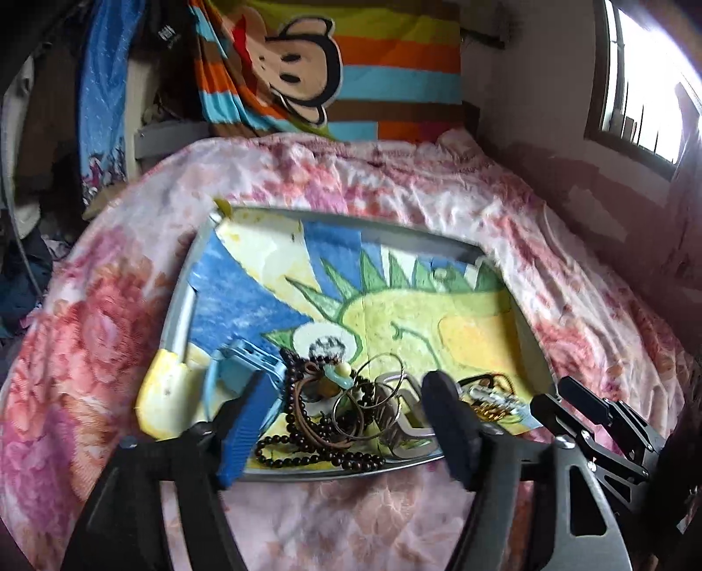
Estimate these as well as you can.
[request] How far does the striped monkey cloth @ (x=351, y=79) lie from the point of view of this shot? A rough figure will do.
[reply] Approximately 105 cm.
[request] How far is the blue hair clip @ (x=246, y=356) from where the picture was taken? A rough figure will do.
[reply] Approximately 15 cm.
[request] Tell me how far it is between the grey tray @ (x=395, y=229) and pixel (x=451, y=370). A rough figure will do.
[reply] Approximately 18 cm.
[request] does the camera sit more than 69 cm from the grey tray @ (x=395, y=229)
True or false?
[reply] False.
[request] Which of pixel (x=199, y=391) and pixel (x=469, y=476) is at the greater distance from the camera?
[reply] Pixel (x=199, y=391).
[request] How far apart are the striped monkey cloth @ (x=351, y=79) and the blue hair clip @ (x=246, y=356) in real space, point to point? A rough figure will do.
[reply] Approximately 151 cm.
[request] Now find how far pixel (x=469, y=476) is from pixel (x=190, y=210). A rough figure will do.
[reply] Approximately 36 cm.
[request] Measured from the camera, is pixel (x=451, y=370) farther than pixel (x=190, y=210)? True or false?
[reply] False.
